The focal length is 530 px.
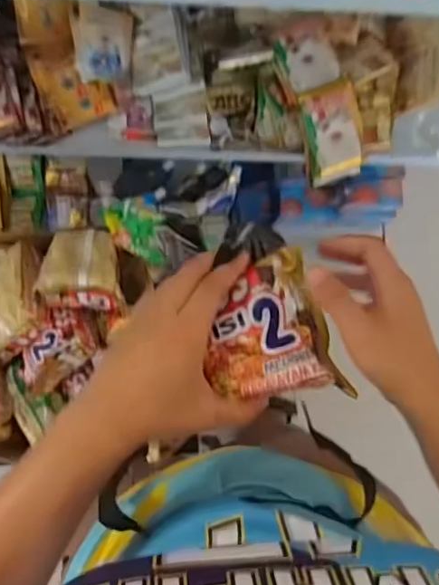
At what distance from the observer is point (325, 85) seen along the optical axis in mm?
816

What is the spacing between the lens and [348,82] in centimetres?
82.1

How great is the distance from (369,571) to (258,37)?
2.595 ft

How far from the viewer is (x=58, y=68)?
813 mm

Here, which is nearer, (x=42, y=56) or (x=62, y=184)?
(x=42, y=56)

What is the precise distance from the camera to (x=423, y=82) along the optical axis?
876 mm

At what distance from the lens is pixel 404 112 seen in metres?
0.91

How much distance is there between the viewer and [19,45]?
2.700ft

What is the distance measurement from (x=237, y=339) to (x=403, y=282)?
123mm

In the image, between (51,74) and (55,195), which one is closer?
(51,74)

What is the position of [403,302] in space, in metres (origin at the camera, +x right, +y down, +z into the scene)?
(0.128, 0.007, 0.368)

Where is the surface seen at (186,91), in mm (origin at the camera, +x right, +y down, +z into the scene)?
(-51, -313, 831)

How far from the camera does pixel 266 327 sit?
373 mm

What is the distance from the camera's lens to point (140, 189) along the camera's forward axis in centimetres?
113.7

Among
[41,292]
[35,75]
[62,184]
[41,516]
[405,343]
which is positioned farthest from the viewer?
[62,184]

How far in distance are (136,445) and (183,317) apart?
0.09 metres

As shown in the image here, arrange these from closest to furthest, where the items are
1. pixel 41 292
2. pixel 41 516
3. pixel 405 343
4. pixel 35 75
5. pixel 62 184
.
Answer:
pixel 41 516 < pixel 405 343 < pixel 41 292 < pixel 35 75 < pixel 62 184

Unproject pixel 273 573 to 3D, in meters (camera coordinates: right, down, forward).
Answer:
(0.026, 0.134, 0.248)

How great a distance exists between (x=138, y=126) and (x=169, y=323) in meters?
0.59

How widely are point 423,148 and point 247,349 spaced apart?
2.267ft

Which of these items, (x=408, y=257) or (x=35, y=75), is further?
(x=408, y=257)

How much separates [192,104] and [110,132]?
139 millimetres

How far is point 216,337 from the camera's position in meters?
0.37
